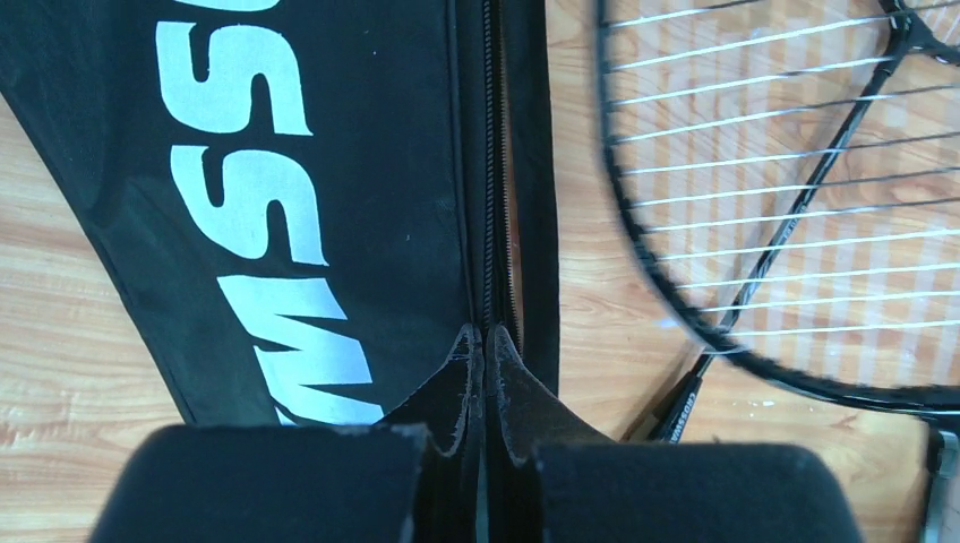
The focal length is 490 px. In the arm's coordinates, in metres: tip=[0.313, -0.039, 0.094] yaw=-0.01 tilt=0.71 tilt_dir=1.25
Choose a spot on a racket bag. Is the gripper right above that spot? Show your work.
Racket bag: pixel (284, 141)
Where the gripper would land: (446, 283)
Gap right in the picture ≈ -0.064 m
Gap up in the picture ≈ 0.058 m
Picture right, in the arm's axes = (cos(yaw), sin(yaw)) = (cos(-0.01), sin(-0.01)) = (1.000, -0.010)
Picture up, in the arm's axes = (-sin(yaw), cos(yaw)) = (0.010, 1.000)
Move = gap right × picture right + gap up × picture up = -0.064 × (1.000, -0.010) + 0.058 × (0.010, 1.000) = (-0.063, 0.059) m
New position = tip + move = (0.313, -0.039) + (-0.063, 0.059) = (0.250, 0.020) m
Distance to move = √((-0.063)² + 0.059²) = 0.086 m
Lined up (within 0.02 m)? 0.086 ≥ 0.02, so no
